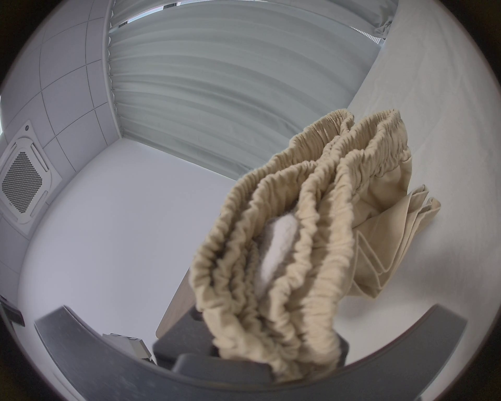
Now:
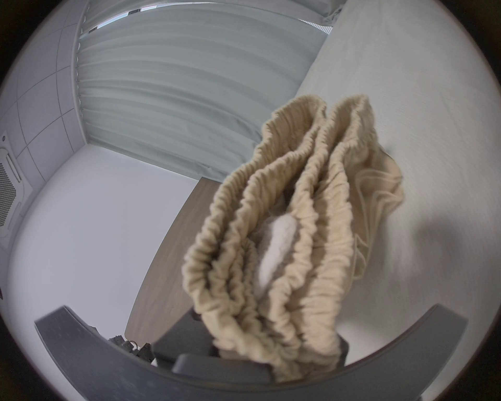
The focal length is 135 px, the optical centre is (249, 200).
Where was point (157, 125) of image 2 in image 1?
[201, 124]
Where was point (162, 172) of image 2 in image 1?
[202, 171]
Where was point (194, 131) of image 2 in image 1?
[240, 133]
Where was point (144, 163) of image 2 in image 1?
[182, 160]
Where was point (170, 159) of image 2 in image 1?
[211, 158]
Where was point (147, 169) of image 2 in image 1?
[186, 167]
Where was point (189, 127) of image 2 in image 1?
[235, 127]
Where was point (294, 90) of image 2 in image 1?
[348, 100]
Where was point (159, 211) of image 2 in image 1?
[199, 211]
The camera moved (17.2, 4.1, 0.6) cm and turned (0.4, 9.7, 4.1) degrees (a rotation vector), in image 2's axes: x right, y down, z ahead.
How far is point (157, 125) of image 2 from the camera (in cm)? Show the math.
Match in image 1: (201, 124)
Lens distortion: too large to triangulate
Depth by eye: about 99.0 cm
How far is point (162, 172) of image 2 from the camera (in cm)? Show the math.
Match in image 1: (202, 171)
Lens distortion: too large to triangulate
Depth by eye: about 132.0 cm
